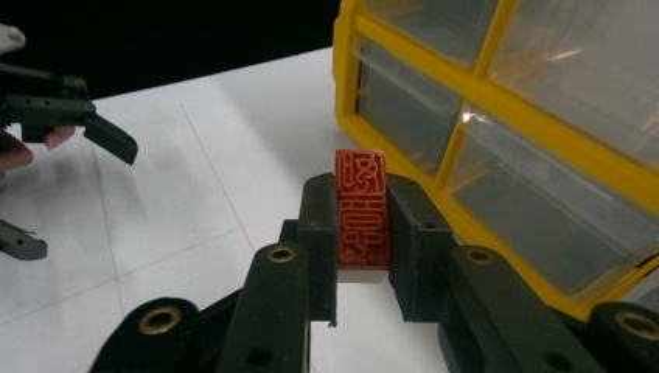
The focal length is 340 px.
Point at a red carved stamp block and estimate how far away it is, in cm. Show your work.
Location: (361, 209)
Edges: (359, 150), (365, 268)
Span in pixels = sqrt((365 - 359)^2 + (268 - 150)^2) = 118 px
True span: about 3.6 cm
Depth = focal length * true span / span in pixels = 340 * 3.6 / 118 = 10.4 cm
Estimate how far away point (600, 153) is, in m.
0.153
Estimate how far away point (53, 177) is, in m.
0.296
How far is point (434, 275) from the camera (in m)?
0.076
